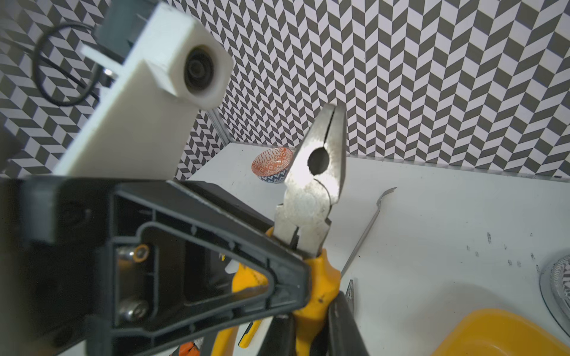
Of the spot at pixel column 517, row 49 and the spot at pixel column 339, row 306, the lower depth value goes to the spot at pixel column 339, row 306.
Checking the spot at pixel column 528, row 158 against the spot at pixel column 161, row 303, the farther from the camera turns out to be the spot at pixel column 528, row 158.
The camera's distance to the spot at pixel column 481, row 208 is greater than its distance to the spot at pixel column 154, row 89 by 11.3 inches.
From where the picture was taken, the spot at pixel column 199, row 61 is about 3.5 inches away.
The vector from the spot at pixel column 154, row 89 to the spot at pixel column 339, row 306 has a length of 4.5 inches.
